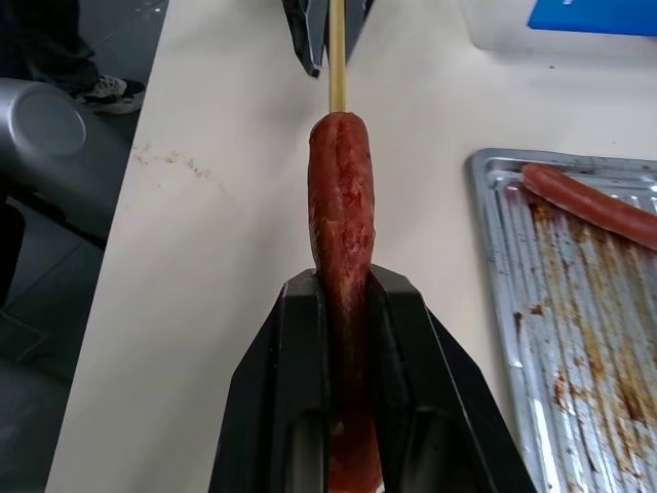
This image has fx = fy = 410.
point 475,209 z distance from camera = 23 cm
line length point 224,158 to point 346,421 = 17 cm
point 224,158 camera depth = 22 cm
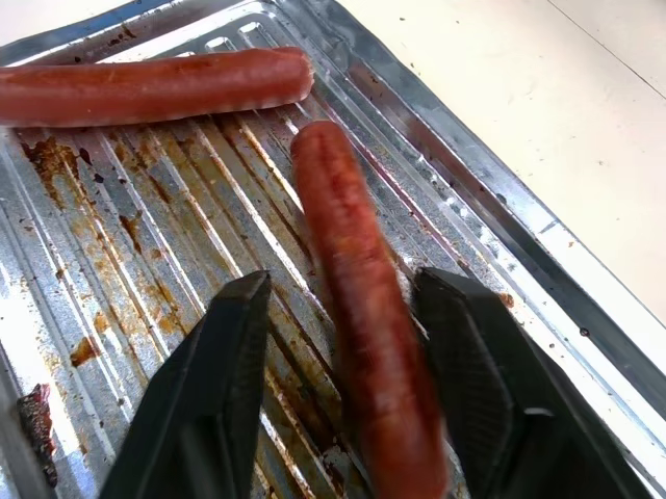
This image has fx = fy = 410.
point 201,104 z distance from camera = 12 cm
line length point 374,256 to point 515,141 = 7 cm
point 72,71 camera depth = 11 cm
